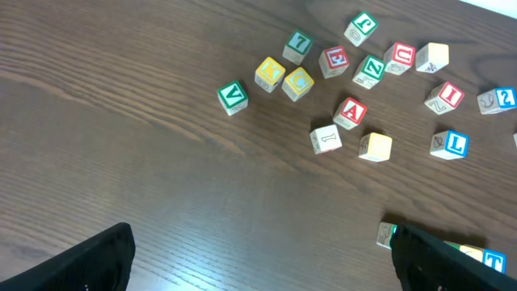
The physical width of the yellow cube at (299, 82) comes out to 3.9 centimetres.
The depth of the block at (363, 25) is 37.0 centimetres.
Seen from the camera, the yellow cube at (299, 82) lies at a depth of 34.9 centimetres.
